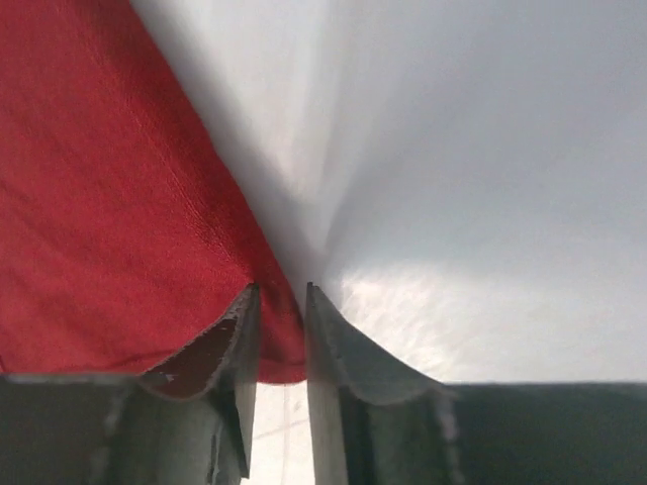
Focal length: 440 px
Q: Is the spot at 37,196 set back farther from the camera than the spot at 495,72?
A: yep
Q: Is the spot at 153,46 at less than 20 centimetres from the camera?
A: yep
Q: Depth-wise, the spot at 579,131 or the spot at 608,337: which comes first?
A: the spot at 579,131
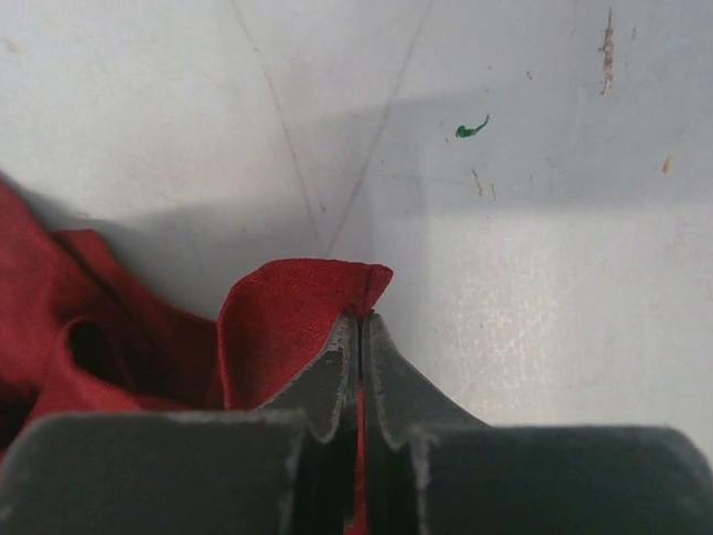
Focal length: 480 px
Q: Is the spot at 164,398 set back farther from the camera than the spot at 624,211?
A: yep
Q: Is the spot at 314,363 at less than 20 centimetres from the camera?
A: yep
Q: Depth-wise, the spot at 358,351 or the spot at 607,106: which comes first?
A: the spot at 358,351
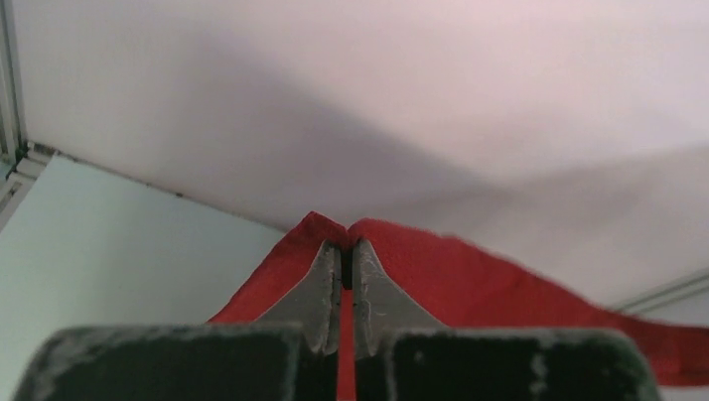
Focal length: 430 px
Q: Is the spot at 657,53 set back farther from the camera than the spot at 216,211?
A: nope
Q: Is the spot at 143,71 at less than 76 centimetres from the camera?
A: yep
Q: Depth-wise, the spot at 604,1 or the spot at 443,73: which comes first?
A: the spot at 604,1
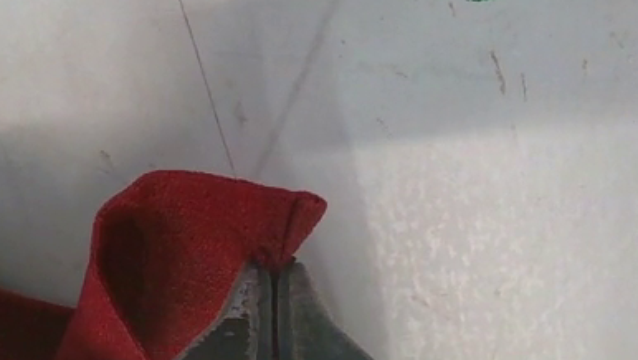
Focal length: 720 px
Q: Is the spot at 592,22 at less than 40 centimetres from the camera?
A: yep
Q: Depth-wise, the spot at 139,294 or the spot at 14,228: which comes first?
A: the spot at 139,294
